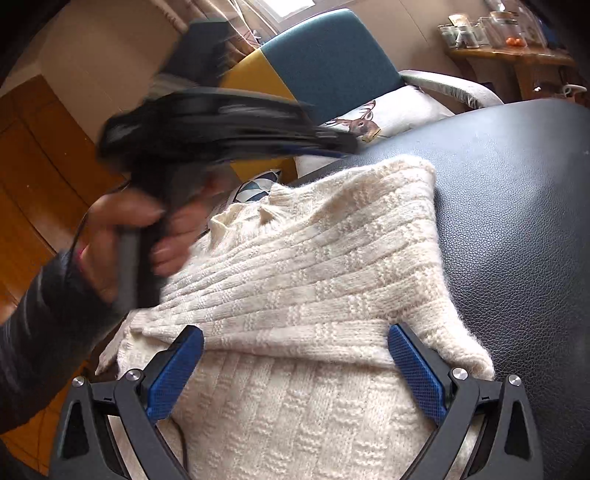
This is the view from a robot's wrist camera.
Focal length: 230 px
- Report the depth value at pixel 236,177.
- I'd say 0.891 metres.
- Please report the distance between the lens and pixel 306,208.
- Its depth is about 0.232 metres.
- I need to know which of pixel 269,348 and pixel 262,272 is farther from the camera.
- Farther: pixel 262,272
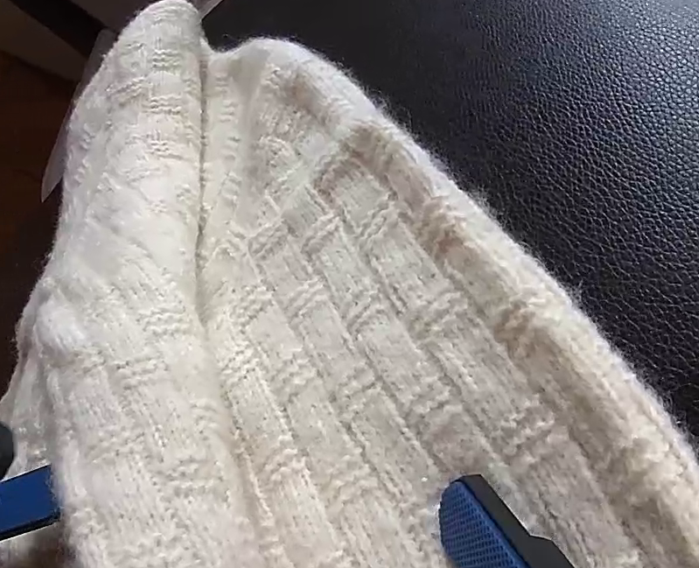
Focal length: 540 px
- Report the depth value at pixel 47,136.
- I'd say 1.339 metres.
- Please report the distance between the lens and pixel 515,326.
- Its depth is about 0.128 metres.
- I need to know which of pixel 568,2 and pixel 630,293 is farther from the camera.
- Farther: pixel 568,2
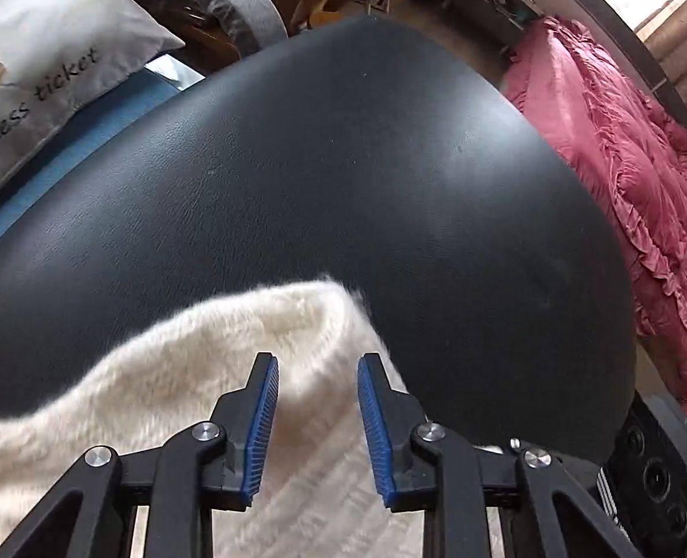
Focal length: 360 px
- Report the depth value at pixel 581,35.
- I'd say 1.457 metres.
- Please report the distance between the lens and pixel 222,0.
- Its depth is about 0.279 metres.
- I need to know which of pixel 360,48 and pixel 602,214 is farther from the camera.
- Farther: pixel 602,214
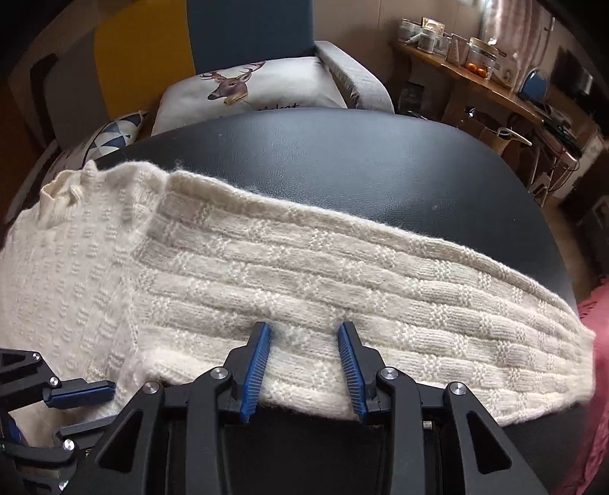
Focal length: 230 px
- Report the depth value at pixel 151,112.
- I'd say 0.550 metres.
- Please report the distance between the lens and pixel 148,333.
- Its depth is about 0.115 metres.
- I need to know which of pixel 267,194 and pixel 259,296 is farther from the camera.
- Farther: pixel 267,194
